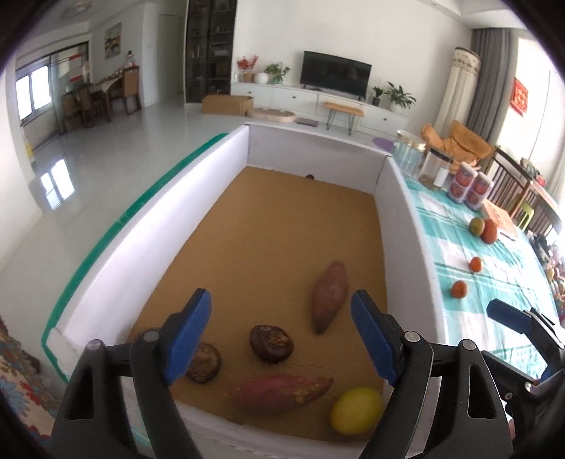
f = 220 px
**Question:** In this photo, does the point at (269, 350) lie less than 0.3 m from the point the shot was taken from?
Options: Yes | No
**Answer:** Yes

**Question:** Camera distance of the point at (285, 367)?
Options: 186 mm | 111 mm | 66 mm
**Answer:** 186 mm

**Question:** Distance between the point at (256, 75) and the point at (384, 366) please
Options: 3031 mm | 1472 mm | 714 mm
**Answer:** 3031 mm

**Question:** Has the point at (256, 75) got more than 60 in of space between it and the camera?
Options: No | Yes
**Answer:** Yes

